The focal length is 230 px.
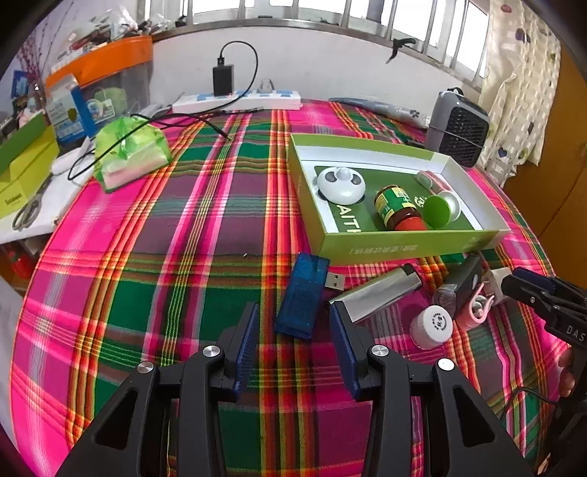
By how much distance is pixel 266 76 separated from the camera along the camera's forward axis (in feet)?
1.57

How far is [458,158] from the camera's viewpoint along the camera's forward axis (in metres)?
0.28

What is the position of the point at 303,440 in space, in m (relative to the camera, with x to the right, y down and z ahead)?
(0.006, 0.102, 0.088)

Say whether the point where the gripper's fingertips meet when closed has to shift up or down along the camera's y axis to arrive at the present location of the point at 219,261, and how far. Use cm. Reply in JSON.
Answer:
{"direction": "up", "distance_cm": 2.6}

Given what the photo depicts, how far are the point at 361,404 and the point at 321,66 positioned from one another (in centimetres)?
69.6

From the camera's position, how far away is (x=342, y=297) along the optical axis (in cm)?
13.6

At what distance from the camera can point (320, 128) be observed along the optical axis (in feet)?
1.01

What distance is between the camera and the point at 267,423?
9.4 centimetres

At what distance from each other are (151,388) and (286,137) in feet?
1.01

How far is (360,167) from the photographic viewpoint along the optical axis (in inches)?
9.71

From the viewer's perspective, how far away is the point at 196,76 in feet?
1.44

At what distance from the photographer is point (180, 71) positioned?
414mm

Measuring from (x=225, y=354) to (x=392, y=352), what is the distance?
6.3 cm

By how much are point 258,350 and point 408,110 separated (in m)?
0.55

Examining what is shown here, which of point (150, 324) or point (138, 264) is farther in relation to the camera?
point (138, 264)

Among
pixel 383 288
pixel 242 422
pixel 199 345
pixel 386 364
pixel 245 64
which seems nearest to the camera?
pixel 386 364

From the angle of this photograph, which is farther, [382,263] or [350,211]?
[350,211]

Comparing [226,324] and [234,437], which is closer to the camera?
[234,437]

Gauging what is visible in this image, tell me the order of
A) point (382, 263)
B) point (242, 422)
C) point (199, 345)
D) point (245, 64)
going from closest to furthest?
point (242, 422) < point (199, 345) < point (382, 263) < point (245, 64)

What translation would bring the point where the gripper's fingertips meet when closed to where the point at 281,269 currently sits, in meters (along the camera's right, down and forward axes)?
(-0.008, -0.021, 0.024)

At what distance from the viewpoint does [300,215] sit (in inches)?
7.45

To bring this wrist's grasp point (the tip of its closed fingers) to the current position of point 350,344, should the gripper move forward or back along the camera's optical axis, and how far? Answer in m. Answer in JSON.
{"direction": "back", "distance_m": 0.049}

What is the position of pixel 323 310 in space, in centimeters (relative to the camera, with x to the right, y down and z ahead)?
(2.0, 3.9, 13.9)

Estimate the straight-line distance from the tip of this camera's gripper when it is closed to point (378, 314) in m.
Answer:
0.06

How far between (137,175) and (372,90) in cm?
65.8

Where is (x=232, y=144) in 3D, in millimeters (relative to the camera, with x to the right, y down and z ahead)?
(-78, -135, 261)
